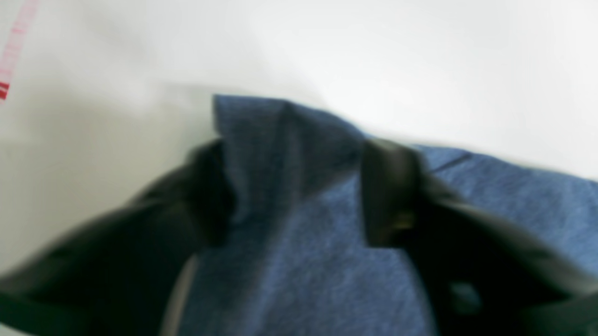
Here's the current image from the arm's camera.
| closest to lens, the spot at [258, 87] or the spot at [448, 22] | the spot at [258, 87] |
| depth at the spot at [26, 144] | 96 mm |
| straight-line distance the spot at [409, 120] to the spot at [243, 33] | 97 mm |
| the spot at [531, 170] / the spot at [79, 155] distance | 235 mm |
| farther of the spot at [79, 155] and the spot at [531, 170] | the spot at [531, 170] |
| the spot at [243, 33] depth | 121 mm |
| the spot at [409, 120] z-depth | 142 mm |
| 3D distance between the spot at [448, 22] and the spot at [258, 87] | 126 mm |
